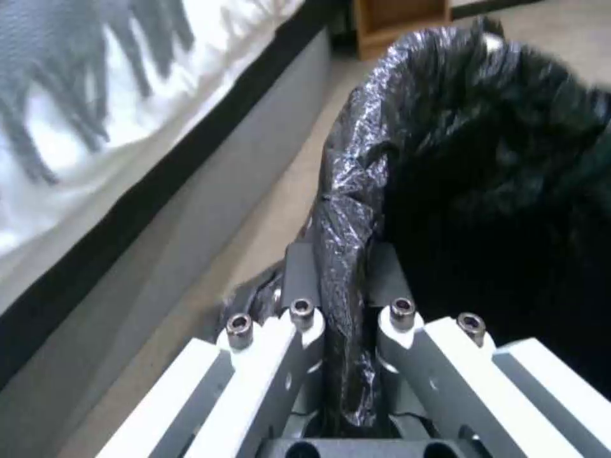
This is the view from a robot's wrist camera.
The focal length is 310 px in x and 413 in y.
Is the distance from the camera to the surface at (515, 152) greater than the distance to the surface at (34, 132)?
No
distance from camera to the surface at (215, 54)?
60.8 centimetres
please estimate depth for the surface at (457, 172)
16.8 centimetres
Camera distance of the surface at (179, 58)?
54.1 centimetres
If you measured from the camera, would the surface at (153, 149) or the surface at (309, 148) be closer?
The surface at (153, 149)
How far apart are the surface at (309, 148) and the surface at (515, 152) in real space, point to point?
91.8 centimetres
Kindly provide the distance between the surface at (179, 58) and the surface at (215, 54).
8.7 centimetres
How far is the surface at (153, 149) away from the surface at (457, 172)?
49.2 centimetres
